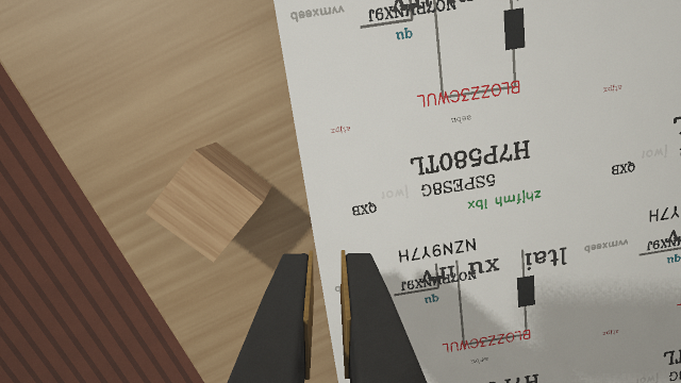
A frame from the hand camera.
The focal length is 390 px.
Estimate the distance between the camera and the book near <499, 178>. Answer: Approx. 15 cm
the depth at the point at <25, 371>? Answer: Approx. 95 cm
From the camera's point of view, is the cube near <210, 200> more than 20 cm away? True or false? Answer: False
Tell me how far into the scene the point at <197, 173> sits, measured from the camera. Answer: Approx. 12 cm
